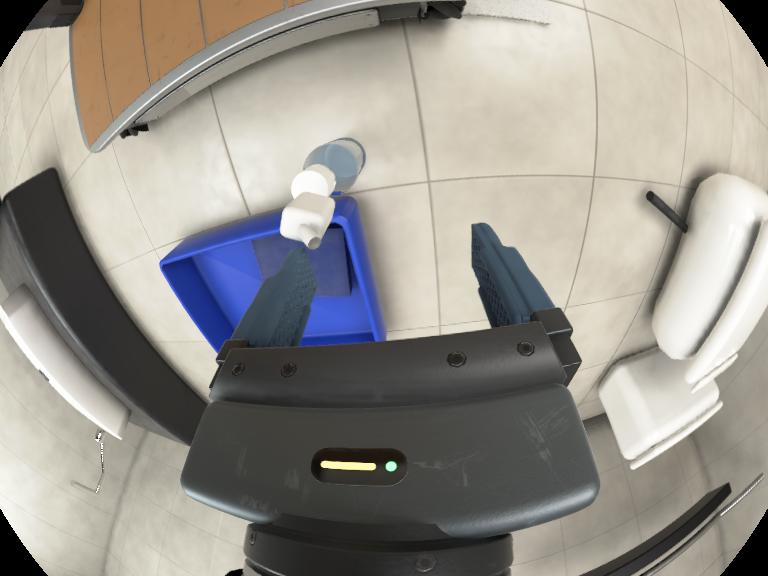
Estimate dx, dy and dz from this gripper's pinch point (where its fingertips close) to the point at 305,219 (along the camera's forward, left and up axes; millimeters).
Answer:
(-13, 46, 19)

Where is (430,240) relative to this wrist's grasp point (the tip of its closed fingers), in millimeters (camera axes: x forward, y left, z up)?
(277, -73, 59)

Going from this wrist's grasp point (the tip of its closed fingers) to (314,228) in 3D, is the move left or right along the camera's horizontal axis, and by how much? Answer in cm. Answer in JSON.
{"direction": "left", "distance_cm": 4.2}

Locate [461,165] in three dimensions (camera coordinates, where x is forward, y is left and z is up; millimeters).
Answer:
(352, -114, 179)

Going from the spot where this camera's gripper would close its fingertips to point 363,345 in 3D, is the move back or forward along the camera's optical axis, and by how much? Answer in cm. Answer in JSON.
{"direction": "back", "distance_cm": 8.3}

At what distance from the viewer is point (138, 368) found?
58.0 cm

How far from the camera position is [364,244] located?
0.405 meters

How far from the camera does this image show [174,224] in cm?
41.3

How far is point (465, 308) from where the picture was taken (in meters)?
0.516

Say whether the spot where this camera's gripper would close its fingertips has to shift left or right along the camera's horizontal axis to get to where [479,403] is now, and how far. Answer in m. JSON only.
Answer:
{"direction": "right", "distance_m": 0.017}

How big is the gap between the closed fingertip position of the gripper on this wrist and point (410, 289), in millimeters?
343

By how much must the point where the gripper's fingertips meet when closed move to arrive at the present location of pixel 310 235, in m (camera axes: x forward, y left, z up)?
(-0.020, 0.041, 0.008)

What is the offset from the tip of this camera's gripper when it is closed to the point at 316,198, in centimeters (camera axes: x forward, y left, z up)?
(0.6, 4.6, 3.8)

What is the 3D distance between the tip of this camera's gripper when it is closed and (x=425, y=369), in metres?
0.100

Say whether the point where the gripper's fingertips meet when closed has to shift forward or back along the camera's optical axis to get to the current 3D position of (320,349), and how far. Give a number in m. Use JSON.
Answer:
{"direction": "back", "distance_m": 0.082}

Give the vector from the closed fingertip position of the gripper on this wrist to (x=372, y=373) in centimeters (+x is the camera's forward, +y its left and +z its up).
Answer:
(-9.1, 0.6, -3.9)

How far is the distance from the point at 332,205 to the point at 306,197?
18 millimetres

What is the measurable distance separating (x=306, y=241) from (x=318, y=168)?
101 mm

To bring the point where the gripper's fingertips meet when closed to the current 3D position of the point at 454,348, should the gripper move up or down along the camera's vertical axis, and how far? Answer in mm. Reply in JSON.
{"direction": "down", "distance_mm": 34}
